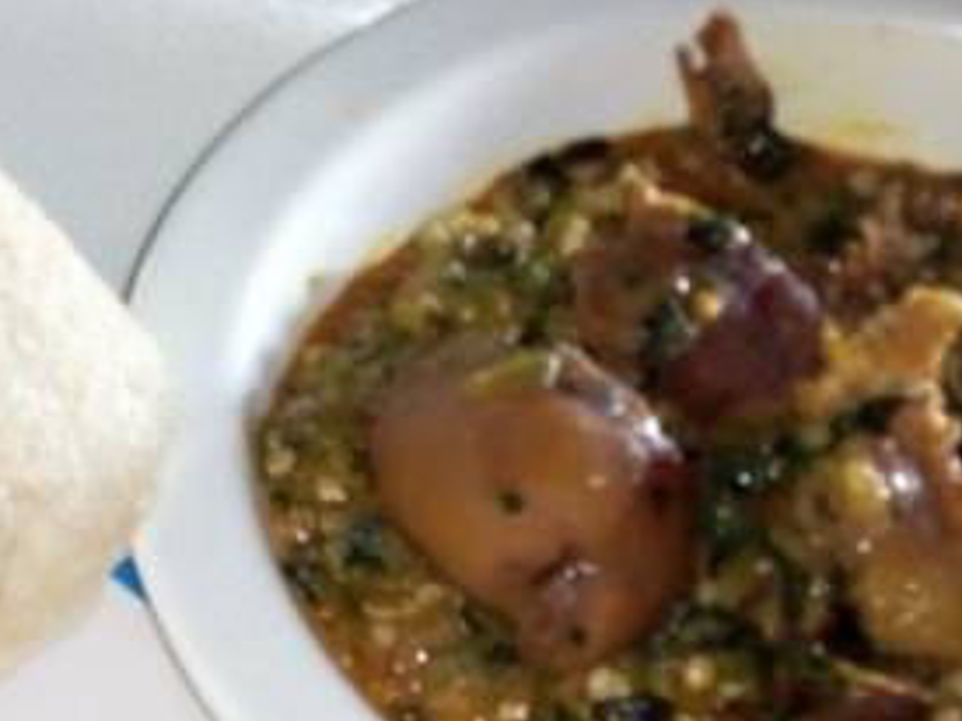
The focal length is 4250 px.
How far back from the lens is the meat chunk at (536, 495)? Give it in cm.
Its depth is about 48.0 centimetres.
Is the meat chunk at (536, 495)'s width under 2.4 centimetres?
No.
